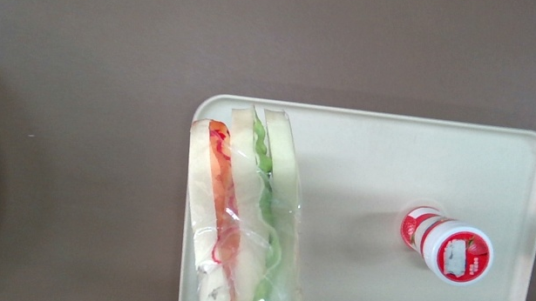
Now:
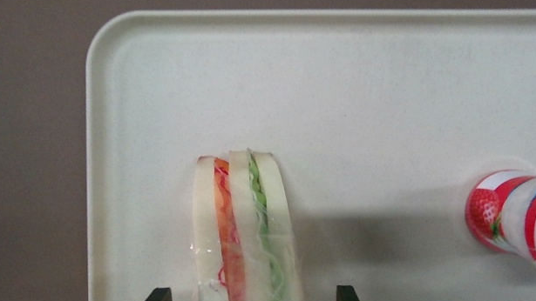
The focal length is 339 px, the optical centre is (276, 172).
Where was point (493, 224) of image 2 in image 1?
[411, 237]
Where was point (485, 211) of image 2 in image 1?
[409, 229]
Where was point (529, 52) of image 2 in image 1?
[448, 142]
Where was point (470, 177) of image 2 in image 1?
[406, 208]
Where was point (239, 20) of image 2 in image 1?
[285, 104]
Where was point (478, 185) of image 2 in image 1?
[409, 214]
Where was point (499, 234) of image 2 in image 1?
[413, 242]
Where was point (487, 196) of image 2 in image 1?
[411, 221]
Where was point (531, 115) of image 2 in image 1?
[444, 177]
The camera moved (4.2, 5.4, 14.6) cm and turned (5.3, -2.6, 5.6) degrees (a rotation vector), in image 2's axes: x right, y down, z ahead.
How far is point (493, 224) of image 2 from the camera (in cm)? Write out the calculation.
Match in image 1: (411, 237)
Lens distortion: small
Without the rotation = (411, 237) rotated by (-5.3, 2.6, -5.6) degrees = (440, 257)
Parallax in x = 440 - 493 = -53 px
Pixels from centre = 440 - 276 = 164 px
Depth = (focal length · move right - pixels from centre · move ahead) / parallax = (339 · 4.2 - 164 · 14.6) / (-53) = (1423.8 - 2394.4) / (-53) = -970.6 / (-53) = 18.3 cm
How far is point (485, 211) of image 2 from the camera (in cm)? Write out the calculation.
Match in image 1: (409, 229)
Lens distortion: small
Without the rotation = (409, 229) rotated by (-5.3, 2.6, -5.6) degrees = (436, 249)
Parallax in x = 436 - 485 = -49 px
Pixels from centre = 436 - 276 = 160 px
Depth = (focal length · move right - pixels from centre · move ahead) / parallax = (339 · 4.2 - 160 · 14.6) / (-49) = (1423.8 - 2336) / (-49) = -912.2 / (-49) = 18.6 cm
